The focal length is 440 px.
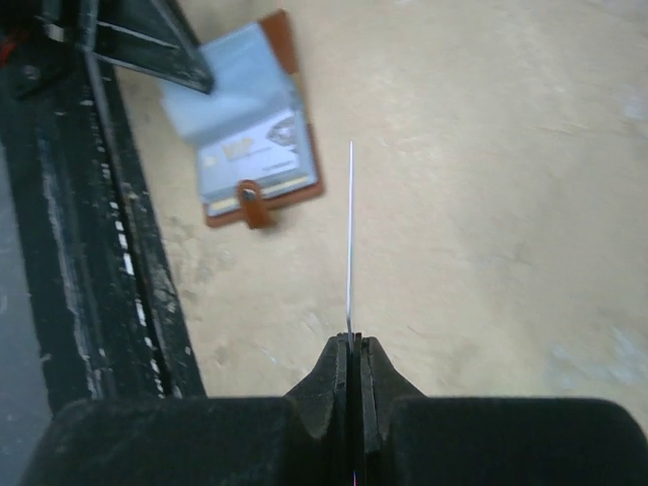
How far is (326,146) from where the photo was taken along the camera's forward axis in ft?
1.112

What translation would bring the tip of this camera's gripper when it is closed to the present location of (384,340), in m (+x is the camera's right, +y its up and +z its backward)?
(0.032, -0.030, -0.157)

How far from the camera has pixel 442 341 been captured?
11.31 inches

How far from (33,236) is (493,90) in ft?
1.388

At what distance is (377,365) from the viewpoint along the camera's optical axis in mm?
106

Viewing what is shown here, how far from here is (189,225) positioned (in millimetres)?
377

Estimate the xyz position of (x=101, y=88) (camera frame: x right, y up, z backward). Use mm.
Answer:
(-211, 147, -438)

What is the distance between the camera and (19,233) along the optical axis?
1.442ft

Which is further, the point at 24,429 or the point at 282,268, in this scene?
the point at 24,429

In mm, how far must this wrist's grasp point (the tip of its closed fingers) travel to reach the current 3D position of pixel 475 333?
163

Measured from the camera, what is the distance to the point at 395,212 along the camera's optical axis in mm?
312

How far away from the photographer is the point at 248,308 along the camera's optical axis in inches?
13.62

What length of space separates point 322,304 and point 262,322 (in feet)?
0.167

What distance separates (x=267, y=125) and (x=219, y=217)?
83 mm

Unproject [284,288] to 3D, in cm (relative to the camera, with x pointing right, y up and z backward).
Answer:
(-2.9, -3.4, -33.7)

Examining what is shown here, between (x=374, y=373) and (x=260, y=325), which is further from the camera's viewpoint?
(x=260, y=325)

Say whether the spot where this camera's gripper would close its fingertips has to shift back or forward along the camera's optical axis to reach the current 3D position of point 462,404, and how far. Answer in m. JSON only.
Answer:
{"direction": "back", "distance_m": 0.113}

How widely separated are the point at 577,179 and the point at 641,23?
0.361 feet

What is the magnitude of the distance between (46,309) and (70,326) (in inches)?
1.32

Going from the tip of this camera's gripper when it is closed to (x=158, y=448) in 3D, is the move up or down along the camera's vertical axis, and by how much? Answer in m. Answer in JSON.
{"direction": "up", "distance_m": 0.023}

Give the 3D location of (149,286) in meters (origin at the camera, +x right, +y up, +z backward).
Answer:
(-0.147, -0.037, -0.385)

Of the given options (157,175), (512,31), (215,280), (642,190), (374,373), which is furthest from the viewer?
(157,175)

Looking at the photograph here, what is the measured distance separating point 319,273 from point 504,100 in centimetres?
17.9

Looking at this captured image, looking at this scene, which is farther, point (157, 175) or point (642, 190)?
point (157, 175)

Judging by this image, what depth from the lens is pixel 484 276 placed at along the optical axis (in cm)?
28.3

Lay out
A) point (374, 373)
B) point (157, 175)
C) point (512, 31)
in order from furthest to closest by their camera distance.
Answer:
1. point (157, 175)
2. point (512, 31)
3. point (374, 373)

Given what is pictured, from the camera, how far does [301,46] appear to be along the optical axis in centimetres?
36.0
